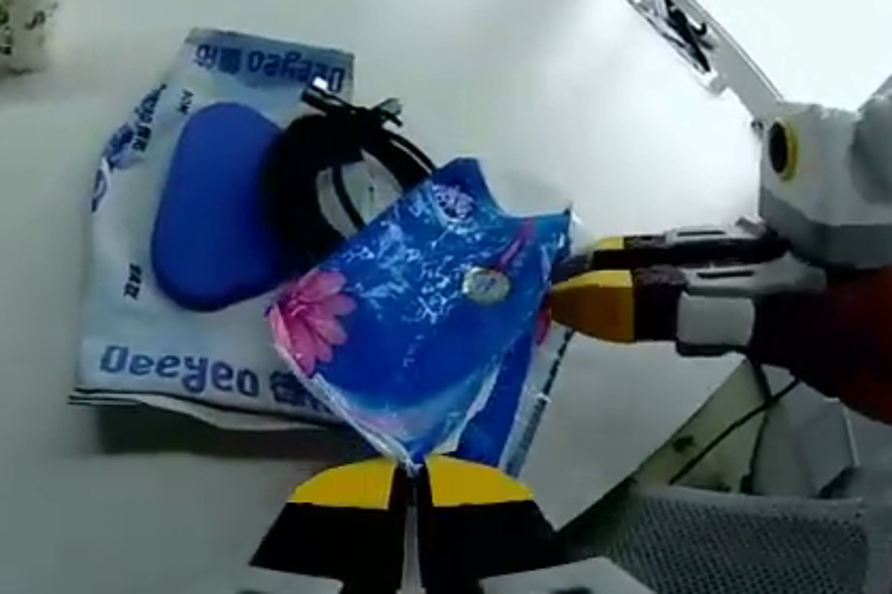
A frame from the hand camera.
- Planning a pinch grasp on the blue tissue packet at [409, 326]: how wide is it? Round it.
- Approximately 0.08 metres.
